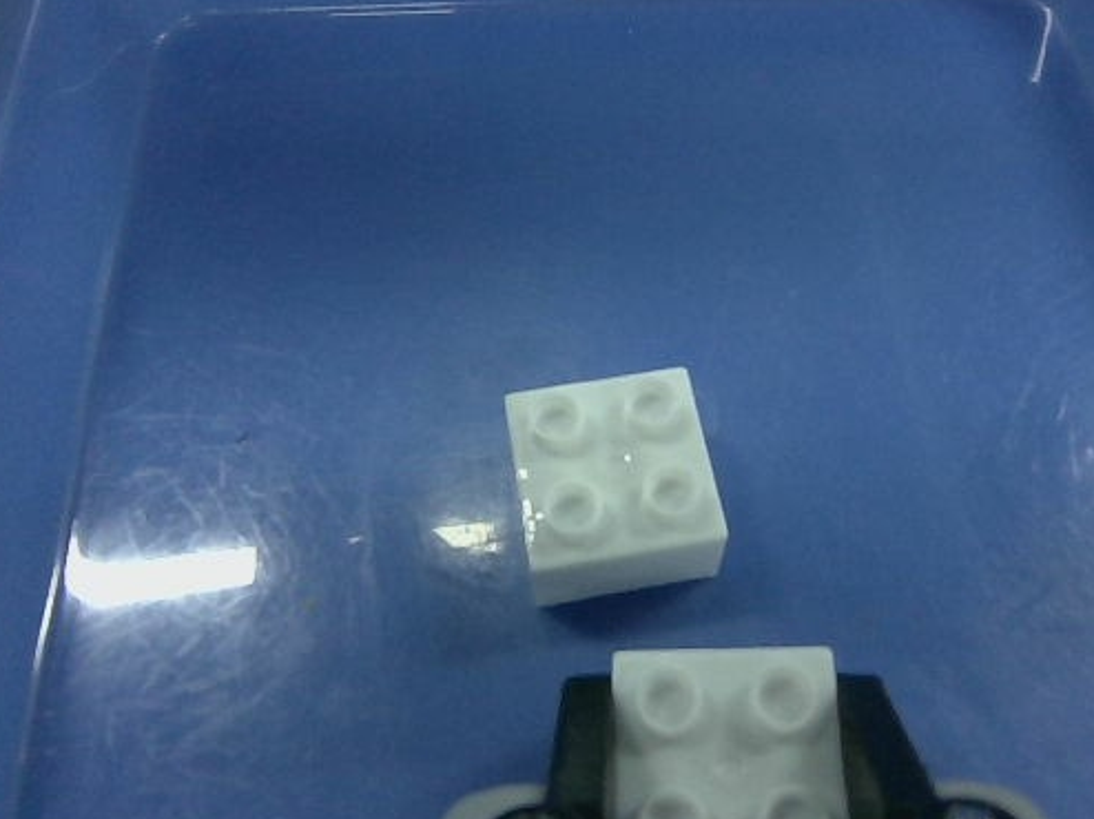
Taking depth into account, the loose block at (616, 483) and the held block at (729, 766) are 0.05 m apart.
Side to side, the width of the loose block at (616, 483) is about 0.03 m.
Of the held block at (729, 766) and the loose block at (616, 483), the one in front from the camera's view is the held block.
